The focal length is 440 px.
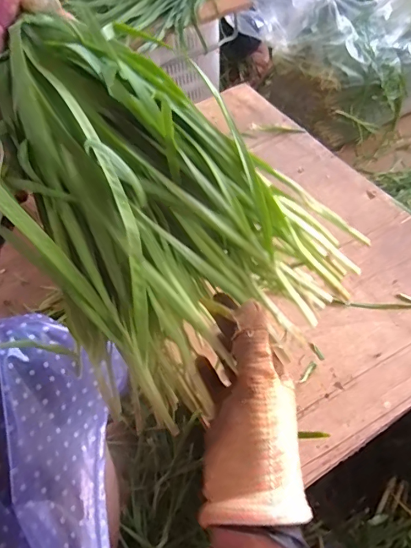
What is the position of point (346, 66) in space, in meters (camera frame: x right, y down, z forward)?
(0.348, -0.511, 1.074)

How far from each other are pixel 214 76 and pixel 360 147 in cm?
44.5

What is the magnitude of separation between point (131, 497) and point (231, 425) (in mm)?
411

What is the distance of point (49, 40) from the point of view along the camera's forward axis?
0.27 meters

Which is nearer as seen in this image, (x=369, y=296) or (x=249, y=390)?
(x=249, y=390)

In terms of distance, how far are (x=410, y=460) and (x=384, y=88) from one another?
0.85m

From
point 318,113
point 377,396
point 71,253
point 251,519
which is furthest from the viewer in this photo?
point 318,113

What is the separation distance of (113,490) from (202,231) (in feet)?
1.45

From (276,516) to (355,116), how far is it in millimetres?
1080

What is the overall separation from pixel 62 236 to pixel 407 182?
101.0 centimetres

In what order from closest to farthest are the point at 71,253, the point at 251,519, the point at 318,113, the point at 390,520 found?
the point at 251,519 → the point at 71,253 → the point at 390,520 → the point at 318,113

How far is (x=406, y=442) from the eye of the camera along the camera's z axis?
0.69 meters

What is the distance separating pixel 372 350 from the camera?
56.6cm

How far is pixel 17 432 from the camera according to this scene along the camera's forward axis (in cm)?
39.0

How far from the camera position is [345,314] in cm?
60.0

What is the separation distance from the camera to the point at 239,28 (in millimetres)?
1140

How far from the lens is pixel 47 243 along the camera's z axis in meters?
0.25

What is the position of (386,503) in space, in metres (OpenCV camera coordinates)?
(0.251, 0.318, 0.600)

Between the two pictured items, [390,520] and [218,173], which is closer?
[218,173]

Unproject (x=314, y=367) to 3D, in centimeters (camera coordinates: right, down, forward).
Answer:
(14.1, 12.0, 56.0)

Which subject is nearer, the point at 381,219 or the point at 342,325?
the point at 342,325

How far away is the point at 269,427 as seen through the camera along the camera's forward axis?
27.0cm

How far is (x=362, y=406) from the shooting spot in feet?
1.73
